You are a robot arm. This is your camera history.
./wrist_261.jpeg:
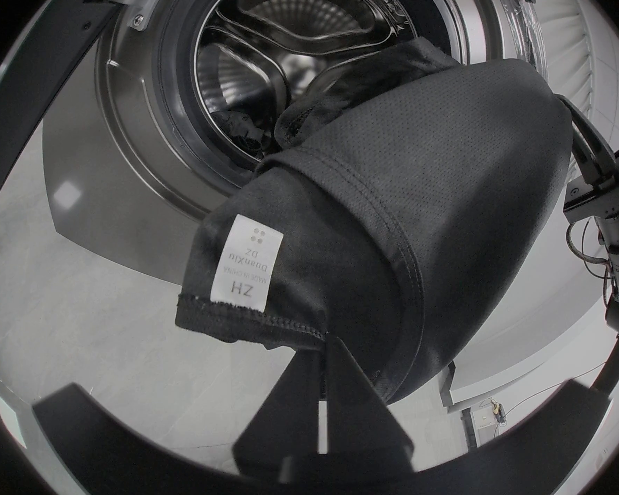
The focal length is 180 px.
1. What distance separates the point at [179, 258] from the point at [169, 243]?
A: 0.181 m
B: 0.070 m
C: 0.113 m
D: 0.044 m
D
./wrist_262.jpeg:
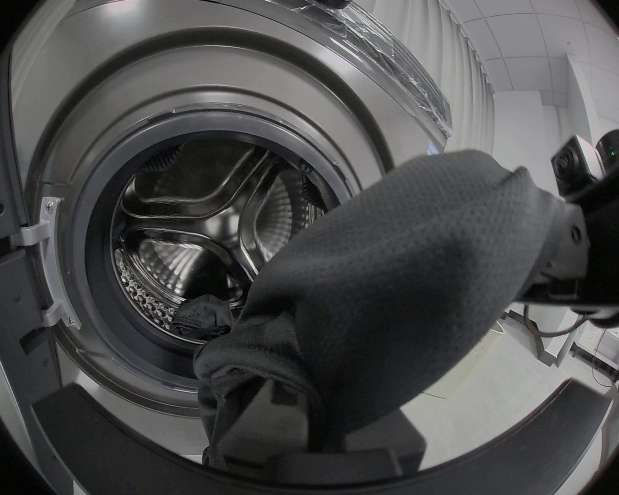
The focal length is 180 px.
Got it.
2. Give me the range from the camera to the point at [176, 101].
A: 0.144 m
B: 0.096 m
B
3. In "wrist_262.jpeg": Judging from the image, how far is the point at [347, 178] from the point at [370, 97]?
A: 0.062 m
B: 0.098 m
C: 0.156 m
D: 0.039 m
B
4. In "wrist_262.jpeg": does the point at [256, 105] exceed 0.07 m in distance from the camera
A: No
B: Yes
B
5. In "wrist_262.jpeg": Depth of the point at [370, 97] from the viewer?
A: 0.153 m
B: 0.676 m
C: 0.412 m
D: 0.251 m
A
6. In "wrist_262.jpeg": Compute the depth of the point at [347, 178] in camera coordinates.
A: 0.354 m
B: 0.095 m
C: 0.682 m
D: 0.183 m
D
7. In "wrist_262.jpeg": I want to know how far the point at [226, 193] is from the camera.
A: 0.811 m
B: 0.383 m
B
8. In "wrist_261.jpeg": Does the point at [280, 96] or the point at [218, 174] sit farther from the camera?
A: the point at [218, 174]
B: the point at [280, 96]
B
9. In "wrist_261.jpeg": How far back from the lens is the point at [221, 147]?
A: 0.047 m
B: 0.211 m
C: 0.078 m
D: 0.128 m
B
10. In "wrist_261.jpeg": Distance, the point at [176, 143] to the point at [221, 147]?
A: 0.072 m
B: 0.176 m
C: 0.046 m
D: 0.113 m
A
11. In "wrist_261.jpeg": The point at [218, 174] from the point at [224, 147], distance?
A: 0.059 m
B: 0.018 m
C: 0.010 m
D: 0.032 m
A
